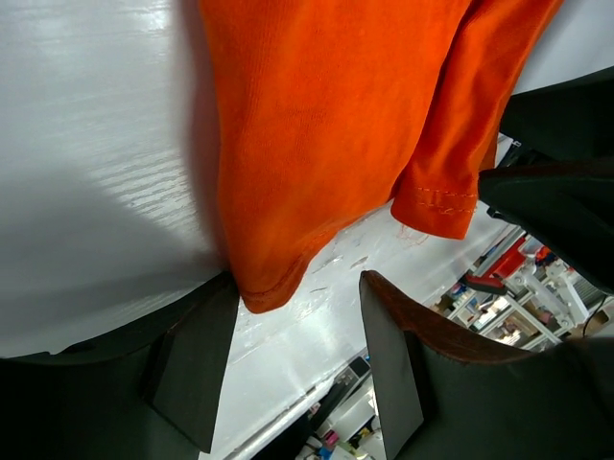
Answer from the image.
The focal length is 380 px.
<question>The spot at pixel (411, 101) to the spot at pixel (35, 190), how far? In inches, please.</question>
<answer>Close to 4.0 in.</answer>
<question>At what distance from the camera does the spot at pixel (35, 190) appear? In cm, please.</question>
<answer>Close to 7.3 cm.</answer>
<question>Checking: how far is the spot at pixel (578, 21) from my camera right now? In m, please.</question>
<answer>That's 0.220 m.</answer>
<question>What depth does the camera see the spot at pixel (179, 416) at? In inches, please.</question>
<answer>Approximately 3.4 in.</answer>
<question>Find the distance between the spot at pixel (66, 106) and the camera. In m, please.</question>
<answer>Maybe 0.066 m.</answer>
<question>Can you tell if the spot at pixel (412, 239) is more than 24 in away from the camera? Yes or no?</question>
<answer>no</answer>
